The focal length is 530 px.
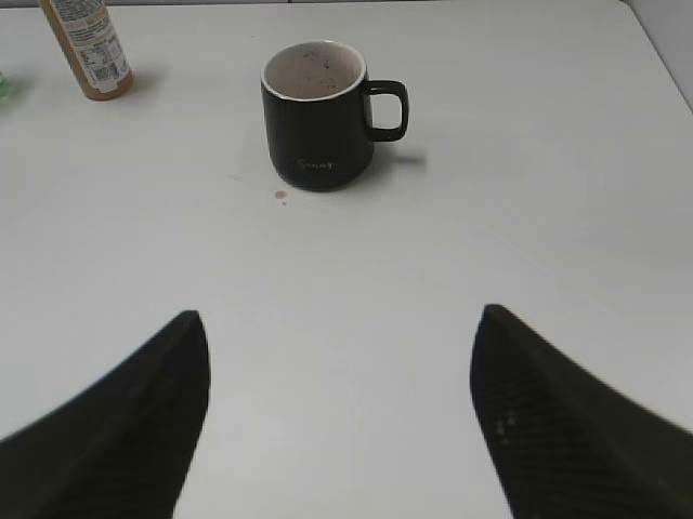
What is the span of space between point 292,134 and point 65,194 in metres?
0.202

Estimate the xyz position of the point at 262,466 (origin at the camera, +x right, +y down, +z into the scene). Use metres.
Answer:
(-0.049, 0.129, 0.304)

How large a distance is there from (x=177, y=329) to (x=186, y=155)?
15.41 inches

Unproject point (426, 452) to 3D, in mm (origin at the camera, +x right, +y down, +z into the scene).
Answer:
(44, 122, 305)

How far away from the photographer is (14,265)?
40.0cm

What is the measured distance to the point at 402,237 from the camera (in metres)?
0.403

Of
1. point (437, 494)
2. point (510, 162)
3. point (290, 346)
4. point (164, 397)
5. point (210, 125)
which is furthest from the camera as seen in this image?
point (210, 125)

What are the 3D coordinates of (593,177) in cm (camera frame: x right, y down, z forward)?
(19.9, -5.0, 43.5)

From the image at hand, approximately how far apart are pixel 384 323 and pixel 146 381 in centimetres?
27.8

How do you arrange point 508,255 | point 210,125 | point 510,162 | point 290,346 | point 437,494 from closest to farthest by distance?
point 437,494 → point 290,346 → point 508,255 → point 510,162 → point 210,125

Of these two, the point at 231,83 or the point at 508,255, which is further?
the point at 231,83

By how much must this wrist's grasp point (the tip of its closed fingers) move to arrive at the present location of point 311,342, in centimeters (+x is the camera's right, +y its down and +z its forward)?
(-2.4, 4.2, 22.9)

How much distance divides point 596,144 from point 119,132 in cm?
42.5

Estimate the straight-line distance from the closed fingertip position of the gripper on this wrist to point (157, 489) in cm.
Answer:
4.7

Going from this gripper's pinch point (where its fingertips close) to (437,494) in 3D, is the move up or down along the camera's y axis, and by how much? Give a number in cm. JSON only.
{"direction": "down", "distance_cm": 11.3}

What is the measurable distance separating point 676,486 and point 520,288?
0.322 metres

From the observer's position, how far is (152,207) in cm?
43.2

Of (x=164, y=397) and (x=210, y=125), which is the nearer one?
(x=164, y=397)

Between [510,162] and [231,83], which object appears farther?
[231,83]

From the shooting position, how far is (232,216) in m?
0.422

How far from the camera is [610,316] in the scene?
13.97 inches

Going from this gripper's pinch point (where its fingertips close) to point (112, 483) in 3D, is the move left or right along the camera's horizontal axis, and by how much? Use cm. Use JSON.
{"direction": "left", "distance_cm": 3.1}

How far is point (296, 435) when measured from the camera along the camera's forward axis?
314 mm

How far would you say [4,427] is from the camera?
0.323 metres

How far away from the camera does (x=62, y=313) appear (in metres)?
0.372

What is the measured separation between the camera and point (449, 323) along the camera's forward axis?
1.166 ft

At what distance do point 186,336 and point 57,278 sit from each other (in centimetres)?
33.9
